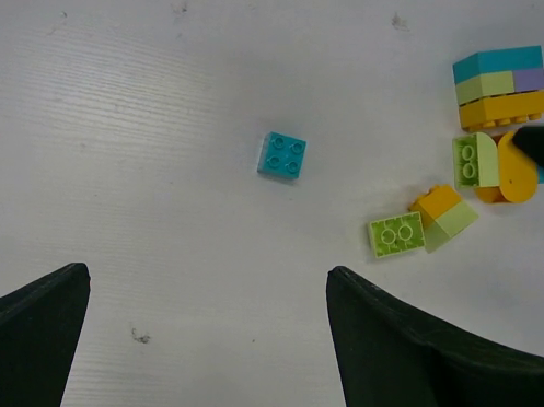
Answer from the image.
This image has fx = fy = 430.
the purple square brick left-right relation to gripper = right
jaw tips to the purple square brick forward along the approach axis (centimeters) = 24.9
